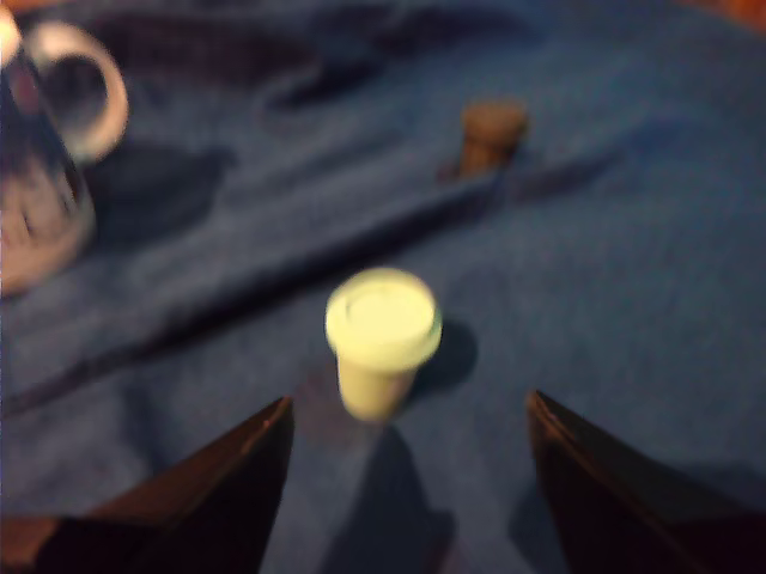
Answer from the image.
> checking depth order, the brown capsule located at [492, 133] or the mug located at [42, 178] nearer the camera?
The mug is nearer the lens.
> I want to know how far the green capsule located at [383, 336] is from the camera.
The camera is 6.3 in from the green capsule located at [383, 336].
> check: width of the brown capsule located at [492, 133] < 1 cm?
no
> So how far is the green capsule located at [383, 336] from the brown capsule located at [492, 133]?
~5.9 in
